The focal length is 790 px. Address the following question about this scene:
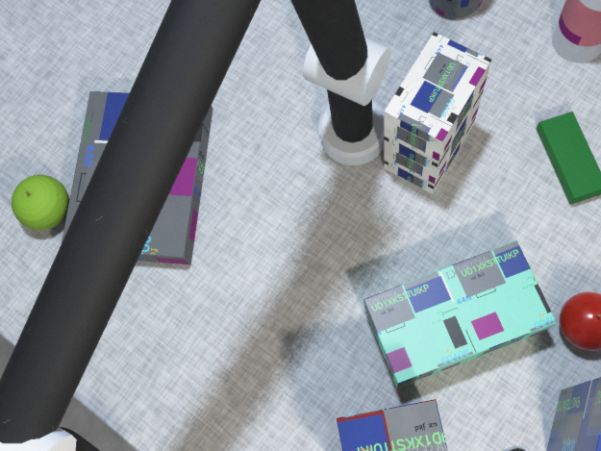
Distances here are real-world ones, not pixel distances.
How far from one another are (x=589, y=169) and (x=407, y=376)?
12.13 inches

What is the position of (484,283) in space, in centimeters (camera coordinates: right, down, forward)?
(18.5, 5.8, 80.9)

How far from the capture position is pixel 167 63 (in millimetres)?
437

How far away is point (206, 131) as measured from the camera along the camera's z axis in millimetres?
937

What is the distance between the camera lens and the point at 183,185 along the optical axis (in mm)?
901

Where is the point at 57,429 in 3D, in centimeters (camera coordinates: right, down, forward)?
(-15.7, 13.1, 51.2)

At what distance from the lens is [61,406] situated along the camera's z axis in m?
0.50

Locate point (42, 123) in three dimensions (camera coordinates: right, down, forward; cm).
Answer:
(-32.2, -12.7, 98.2)

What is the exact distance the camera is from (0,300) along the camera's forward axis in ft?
3.04

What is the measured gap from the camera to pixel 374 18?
97.4cm

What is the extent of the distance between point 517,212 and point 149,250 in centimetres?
41.2

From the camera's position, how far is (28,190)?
894mm

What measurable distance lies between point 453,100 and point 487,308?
0.689 feet

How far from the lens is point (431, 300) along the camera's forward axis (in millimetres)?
810

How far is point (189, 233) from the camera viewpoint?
2.944ft
